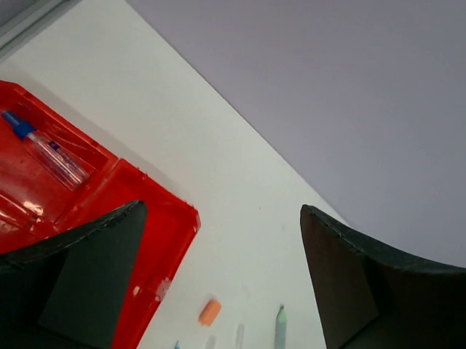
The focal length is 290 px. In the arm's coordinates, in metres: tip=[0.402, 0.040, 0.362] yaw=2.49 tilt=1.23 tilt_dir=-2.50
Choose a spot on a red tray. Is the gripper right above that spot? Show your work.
Red tray: at (39, 209)
Spot straight below the gripper: (86, 233)
Error right in the image ≈ -0.063 m
Error up in the image ≈ 0.030 m
Image right, in the arm's axes = (cos(yaw), sin(yaw)) = (cos(2.49), sin(2.49)) = (-0.795, 0.606)
Image up, in the arm's axes = (-sin(yaw), cos(yaw)) = (-0.606, -0.795)
Move = error right · image right + error up · image up = -0.063 · (-0.795, 0.606) + 0.030 · (-0.606, -0.795) = (0.032, -0.062) m
Goal = tip + move = (0.402, 0.040) + (0.032, -0.062) = (0.434, -0.022) m
Distance to move = √(0.032² + (-0.062)²) = 0.070 m
Lined up (within 0.02 m)? 0.070 ≥ 0.02, so no
